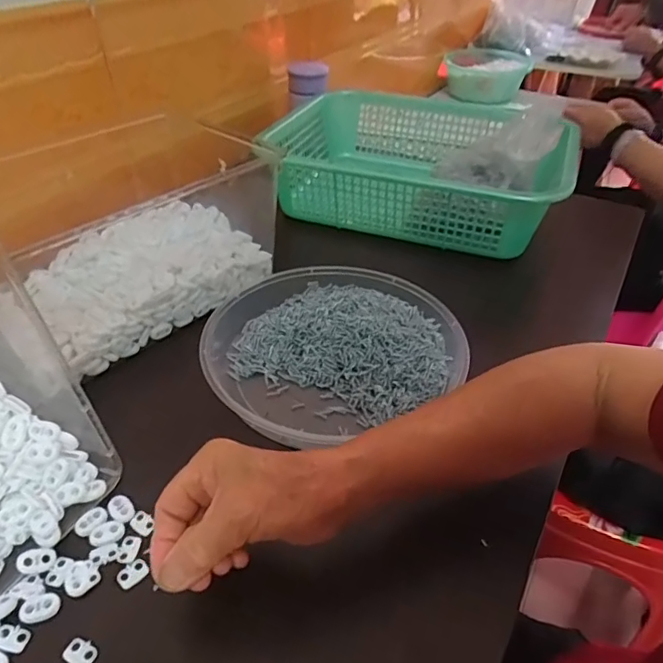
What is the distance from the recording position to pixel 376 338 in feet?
1.564

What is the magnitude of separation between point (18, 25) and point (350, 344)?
0.458 m

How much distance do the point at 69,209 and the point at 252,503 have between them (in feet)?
1.917

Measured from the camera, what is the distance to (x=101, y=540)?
13.77 inches

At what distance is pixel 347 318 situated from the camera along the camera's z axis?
0.495m

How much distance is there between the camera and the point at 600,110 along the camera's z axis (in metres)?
1.036

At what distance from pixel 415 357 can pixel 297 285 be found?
0.524 ft

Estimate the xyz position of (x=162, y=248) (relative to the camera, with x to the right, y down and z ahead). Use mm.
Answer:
(-172, -85, 532)

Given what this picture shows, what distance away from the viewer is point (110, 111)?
63.5 centimetres

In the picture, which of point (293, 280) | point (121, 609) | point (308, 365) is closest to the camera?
point (121, 609)

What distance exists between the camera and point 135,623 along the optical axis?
308 millimetres

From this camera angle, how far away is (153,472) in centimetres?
44.4

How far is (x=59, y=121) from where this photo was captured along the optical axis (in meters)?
0.601

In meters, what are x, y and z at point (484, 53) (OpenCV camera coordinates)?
(0.467, -0.844, 1.612)

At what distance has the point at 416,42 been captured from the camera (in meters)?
1.533

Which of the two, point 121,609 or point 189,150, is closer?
point 121,609

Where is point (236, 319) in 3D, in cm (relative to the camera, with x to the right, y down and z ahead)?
(-9.8, -1.2, 53.3)

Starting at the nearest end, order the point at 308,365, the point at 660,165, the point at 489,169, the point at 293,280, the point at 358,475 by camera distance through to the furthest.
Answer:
the point at 358,475
the point at 308,365
the point at 293,280
the point at 489,169
the point at 660,165

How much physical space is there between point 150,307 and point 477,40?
1695 mm

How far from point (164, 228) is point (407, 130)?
463 millimetres

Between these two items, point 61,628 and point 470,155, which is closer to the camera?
point 61,628

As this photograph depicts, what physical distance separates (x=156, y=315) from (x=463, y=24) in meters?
1.693

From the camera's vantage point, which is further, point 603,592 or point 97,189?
point 603,592
